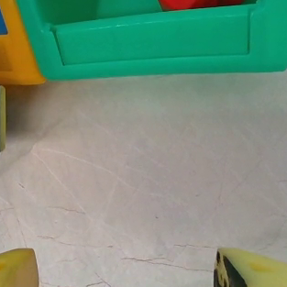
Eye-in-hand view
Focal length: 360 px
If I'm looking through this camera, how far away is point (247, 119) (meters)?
0.180
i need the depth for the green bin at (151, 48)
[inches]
6.4
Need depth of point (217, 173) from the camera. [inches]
7.0
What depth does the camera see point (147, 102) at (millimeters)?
201
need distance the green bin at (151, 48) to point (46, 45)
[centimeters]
5.4
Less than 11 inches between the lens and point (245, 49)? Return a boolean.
true
